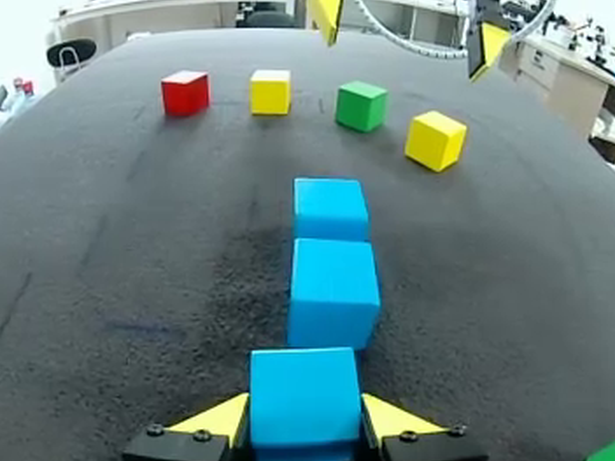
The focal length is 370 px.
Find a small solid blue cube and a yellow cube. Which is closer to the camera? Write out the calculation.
Small solid blue cube: at (332, 212), depth ≈ 15.1 cm
Yellow cube: at (437, 137), depth ≈ 22.7 cm
Depths: 15.1 < 22.7
Closer to the camera: small solid blue cube
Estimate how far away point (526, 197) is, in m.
0.23
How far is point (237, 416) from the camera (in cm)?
9.0
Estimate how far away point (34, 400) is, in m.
0.11
